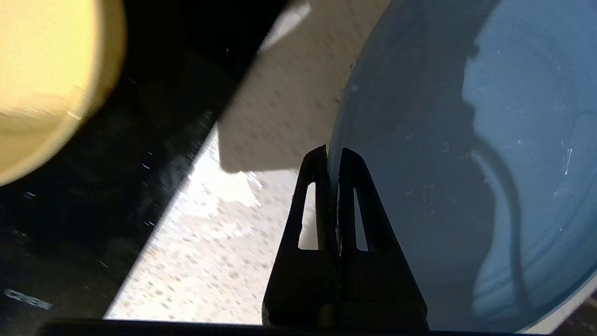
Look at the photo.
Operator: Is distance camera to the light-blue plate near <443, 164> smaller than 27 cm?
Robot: Yes
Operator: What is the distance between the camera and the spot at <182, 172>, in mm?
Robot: 161 mm from the camera.
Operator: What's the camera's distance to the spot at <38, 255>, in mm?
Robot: 167 mm.
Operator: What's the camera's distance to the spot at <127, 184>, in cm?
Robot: Close to 16.1 cm.
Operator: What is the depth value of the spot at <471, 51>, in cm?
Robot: About 15.1 cm.
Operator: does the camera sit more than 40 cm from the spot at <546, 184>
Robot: No
